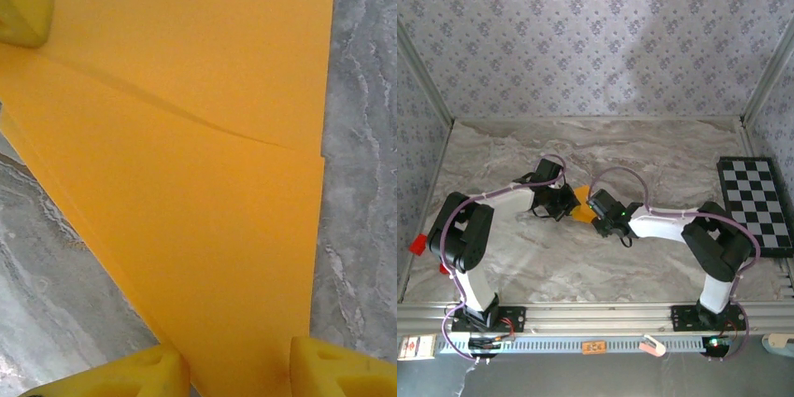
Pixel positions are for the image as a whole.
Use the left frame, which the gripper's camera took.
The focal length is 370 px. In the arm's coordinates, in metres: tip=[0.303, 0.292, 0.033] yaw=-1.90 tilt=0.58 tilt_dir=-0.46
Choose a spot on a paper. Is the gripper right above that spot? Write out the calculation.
Paper: pixel (199, 181)
Spot straight below the gripper: (238, 349)
Offset right in the picture ~ -0.010 m
Offset up in the picture ~ 0.047 m
Picture right, in the arm's axes = (cos(yaw), sin(yaw)) = (cos(-1.90), sin(-1.90)) = (-0.323, -0.946)
Picture up, in the arm's axes = (-sin(yaw), cos(yaw)) = (0.946, -0.323)
Move = offset right * picture right + offset up * picture up = -0.010 * (-0.323, -0.946) + 0.047 * (0.946, -0.323) = (0.048, -0.006) m
New position = tip + move = (0.303, 0.292) + (0.048, -0.006) = (0.351, 0.286) m
Distance to move = sqrt(0.048**2 + (-0.006)**2) = 0.048 m
Lined up (within 0.02 m)? 0.048 >= 0.02, so no
